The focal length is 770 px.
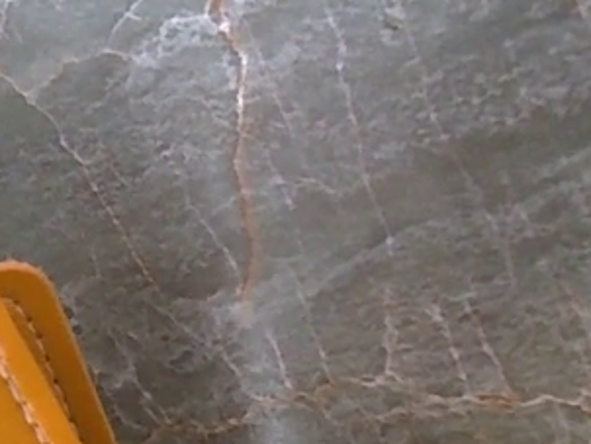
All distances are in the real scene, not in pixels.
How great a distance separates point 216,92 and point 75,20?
20 millimetres

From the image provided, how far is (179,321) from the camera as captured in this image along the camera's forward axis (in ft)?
0.336

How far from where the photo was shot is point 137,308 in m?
0.104

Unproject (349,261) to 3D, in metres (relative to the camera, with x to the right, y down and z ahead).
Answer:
(0.007, 0.005, 0.093)

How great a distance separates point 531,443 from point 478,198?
0.101 ft

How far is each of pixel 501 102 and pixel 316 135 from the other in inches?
0.85

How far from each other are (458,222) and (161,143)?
0.125 ft

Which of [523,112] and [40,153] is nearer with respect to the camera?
[523,112]

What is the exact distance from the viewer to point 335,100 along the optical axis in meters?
0.090

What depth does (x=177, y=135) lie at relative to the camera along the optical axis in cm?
9.7

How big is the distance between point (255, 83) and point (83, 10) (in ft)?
0.079

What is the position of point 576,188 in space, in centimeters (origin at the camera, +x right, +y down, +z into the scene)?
(3.1, -0.4, 8.4)

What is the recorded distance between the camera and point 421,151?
88mm

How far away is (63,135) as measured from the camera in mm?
102

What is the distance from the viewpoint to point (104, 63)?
0.323 ft

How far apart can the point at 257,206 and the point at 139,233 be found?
1.7cm

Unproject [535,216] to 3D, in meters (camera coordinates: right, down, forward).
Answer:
(0.027, -0.001, 0.085)

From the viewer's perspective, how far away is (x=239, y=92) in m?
0.094

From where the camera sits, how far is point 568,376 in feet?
0.287

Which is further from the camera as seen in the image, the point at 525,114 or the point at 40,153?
the point at 40,153
